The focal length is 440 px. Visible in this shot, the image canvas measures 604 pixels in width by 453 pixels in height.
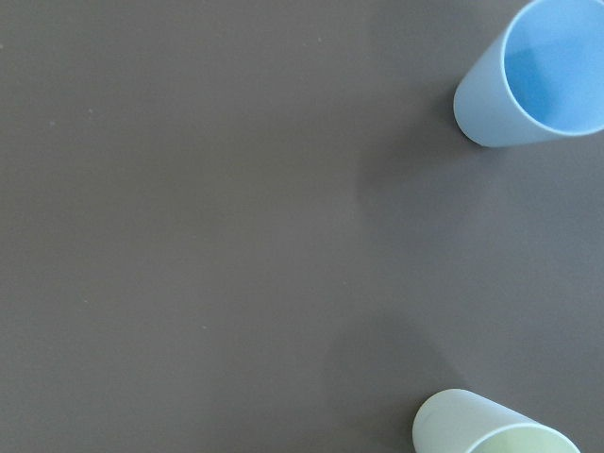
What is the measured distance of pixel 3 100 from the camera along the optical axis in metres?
0.277

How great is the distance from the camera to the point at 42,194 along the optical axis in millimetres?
278

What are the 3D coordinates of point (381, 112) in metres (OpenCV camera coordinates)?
(0.054, -0.079, 0.300)

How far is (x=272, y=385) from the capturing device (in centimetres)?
28.8

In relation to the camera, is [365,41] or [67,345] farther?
[365,41]

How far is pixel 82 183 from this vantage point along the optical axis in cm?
28.0

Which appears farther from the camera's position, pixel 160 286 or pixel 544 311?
pixel 544 311

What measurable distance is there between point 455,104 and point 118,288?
0.254m

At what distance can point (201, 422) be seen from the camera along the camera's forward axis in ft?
0.927

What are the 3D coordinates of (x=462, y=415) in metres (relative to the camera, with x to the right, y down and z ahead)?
(0.092, 0.107, 0.252)

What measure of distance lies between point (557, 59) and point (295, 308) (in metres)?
0.227

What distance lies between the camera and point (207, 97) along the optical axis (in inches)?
11.38

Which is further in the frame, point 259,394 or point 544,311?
point 544,311

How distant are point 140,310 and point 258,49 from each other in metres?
0.188

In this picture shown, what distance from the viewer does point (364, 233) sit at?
0.296 metres

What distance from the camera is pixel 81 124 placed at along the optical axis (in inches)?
11.06

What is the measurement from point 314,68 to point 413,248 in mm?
139

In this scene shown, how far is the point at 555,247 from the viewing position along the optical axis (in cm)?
30.9

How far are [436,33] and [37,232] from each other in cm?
29.7

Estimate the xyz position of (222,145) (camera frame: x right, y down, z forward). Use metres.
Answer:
(-0.053, -0.055, 0.289)

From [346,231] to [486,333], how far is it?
12.0 cm
